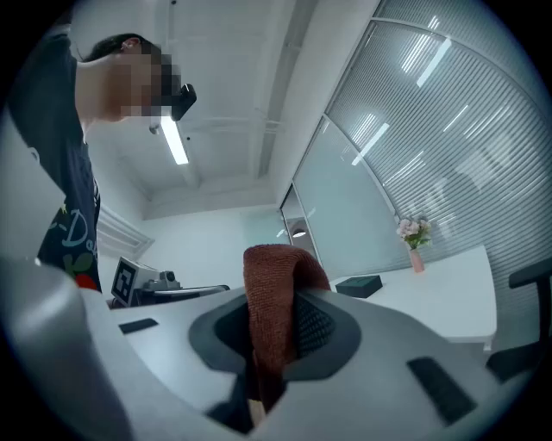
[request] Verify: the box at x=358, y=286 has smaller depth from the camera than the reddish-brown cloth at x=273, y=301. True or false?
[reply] false
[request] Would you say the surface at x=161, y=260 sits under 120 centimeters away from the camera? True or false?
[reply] false
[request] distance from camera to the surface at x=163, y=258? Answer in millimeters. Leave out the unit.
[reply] 1975
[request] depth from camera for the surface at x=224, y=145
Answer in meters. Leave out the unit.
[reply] 2.324
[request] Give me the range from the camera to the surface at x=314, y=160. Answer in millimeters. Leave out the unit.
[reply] 1477
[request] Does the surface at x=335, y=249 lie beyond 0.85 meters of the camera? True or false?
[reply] true
